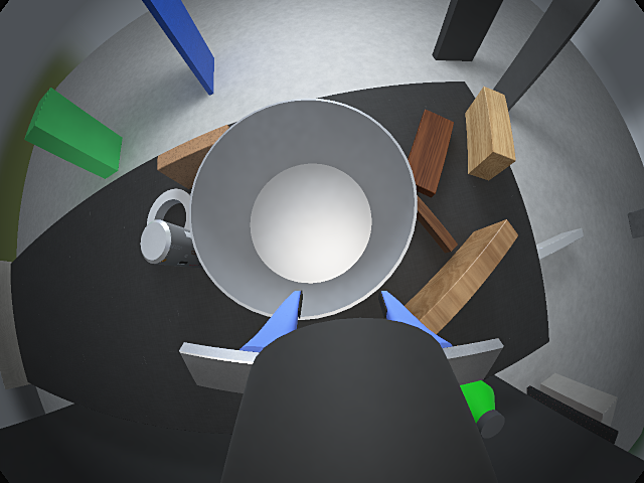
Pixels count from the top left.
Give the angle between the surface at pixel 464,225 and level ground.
0°
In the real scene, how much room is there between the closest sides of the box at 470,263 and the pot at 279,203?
6.8 cm
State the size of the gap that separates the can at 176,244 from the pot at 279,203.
2.7 cm
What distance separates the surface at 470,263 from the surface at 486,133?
21.0 cm
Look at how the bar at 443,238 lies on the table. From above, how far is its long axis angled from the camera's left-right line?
51°
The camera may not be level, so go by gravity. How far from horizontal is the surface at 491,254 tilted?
0°
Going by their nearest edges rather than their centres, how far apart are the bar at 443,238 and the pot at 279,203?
3.8 cm
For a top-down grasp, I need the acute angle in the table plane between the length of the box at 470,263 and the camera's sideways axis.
41°
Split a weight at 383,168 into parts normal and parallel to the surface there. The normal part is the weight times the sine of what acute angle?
13°
